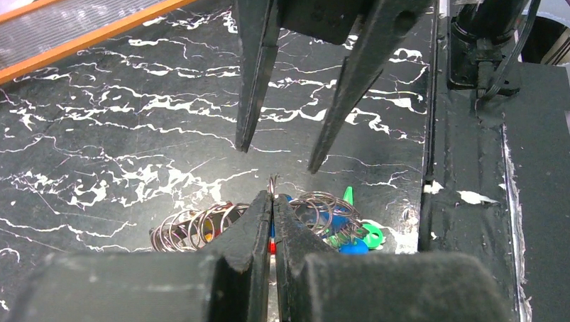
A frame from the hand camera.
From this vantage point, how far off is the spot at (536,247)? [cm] About 24.6 cm.
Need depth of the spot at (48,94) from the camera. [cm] It's about 41.3 cm away.
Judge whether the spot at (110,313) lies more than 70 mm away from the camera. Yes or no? no
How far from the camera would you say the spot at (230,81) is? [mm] Depth: 385 mm.
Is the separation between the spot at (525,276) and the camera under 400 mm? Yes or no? yes
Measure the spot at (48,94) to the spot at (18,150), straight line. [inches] About 3.6 in.
